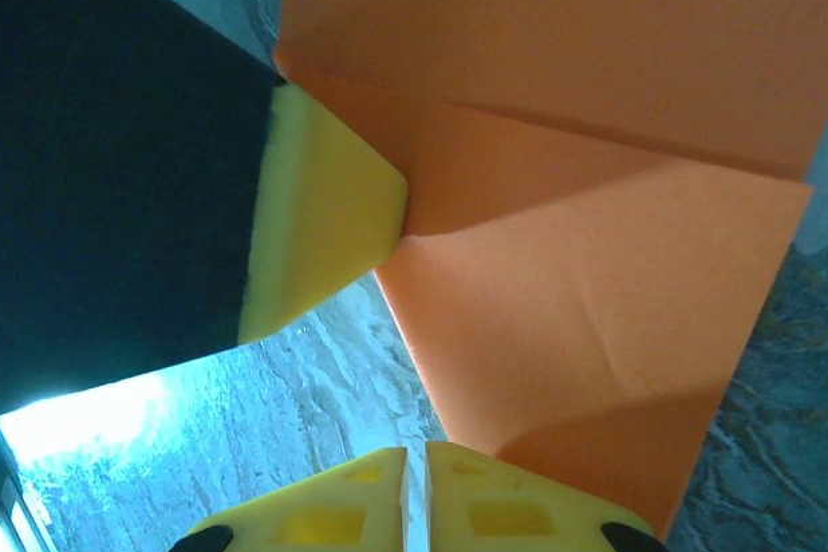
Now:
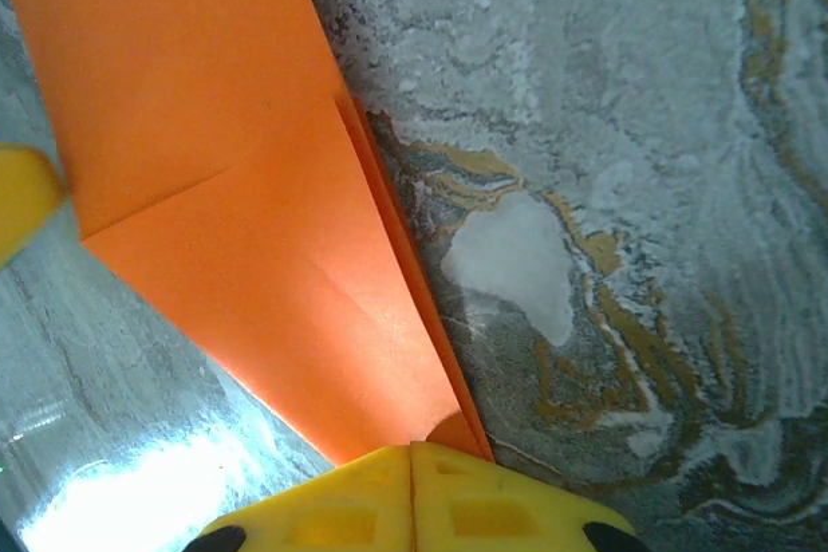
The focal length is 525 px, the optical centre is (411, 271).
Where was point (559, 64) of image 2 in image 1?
out of view
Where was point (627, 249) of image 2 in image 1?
out of view
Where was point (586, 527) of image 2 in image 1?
on the gripper
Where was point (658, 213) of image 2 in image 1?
out of view
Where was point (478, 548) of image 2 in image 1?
on the gripper
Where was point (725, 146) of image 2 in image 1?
out of view
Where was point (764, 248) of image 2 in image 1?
out of view
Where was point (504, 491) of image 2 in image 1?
on the gripper
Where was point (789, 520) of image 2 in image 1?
out of view
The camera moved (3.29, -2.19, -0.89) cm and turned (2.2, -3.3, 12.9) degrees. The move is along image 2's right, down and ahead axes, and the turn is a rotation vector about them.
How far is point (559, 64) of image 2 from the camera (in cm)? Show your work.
In image 1: out of view, so can't triangulate
Depth by eye ≈ 6.3 cm
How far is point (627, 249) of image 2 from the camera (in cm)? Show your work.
In image 1: out of view, so can't triangulate
Depth by eye ≈ 6.4 cm
